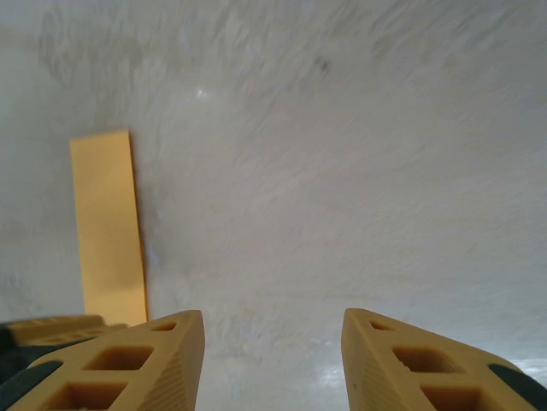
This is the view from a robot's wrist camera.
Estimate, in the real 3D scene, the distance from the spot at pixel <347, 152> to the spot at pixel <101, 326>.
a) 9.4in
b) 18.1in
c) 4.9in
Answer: a
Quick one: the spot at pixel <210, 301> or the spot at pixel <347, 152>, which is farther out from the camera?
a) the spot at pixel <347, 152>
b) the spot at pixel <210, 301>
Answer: b
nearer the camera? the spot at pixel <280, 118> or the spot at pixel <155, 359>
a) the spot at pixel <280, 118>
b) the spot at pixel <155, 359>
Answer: b
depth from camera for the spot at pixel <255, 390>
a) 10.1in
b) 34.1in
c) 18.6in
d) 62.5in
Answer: a
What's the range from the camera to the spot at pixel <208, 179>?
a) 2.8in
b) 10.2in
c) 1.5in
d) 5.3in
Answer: b
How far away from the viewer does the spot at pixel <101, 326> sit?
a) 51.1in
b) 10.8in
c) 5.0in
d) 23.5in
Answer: b
